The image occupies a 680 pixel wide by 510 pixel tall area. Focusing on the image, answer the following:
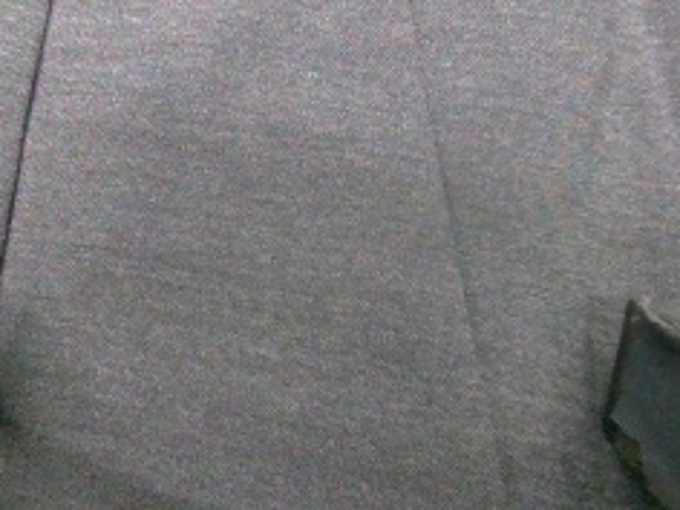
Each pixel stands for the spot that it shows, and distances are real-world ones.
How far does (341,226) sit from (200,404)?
37 millimetres

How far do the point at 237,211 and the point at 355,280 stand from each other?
0.075 ft

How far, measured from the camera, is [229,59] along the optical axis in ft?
0.390

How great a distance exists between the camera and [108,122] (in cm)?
10.7

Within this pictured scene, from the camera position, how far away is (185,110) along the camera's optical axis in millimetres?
111

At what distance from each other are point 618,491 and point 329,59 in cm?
8.8

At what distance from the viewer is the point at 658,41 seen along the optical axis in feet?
0.444

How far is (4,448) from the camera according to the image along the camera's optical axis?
8.4 centimetres

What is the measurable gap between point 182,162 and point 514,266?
0.058m

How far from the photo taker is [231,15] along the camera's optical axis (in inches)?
4.91

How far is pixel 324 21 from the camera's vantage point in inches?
5.10

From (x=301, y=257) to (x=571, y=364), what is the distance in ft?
0.147

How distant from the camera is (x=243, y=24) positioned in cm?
12.4

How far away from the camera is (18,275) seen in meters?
0.093

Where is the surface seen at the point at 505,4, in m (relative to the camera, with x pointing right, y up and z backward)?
(0.034, 0.052, -0.138)

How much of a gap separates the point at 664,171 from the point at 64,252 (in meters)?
0.104

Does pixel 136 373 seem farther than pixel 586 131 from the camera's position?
No

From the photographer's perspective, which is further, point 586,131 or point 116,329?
point 586,131

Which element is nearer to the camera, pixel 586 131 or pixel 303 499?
pixel 303 499

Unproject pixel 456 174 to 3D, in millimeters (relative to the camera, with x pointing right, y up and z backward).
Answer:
(20, 14, -114)

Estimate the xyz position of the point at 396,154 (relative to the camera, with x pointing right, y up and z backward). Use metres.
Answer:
(0.009, 0.018, -0.115)
